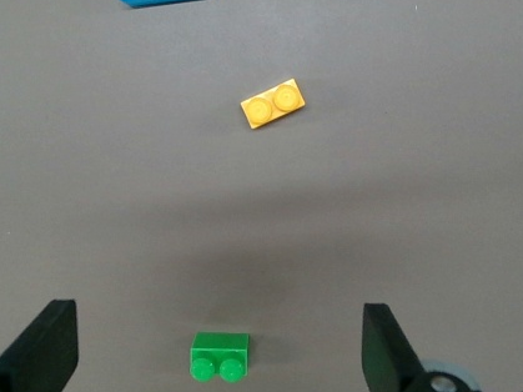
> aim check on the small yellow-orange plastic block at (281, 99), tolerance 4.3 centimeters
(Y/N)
N.
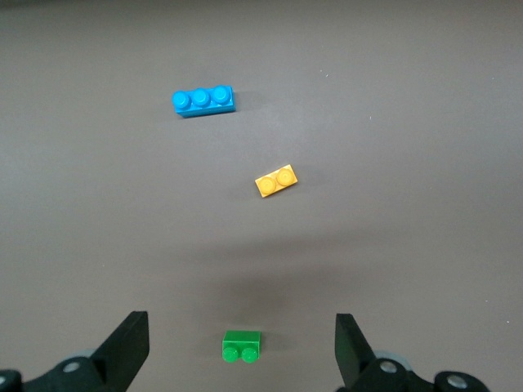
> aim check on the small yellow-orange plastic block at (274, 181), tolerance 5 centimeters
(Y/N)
N.
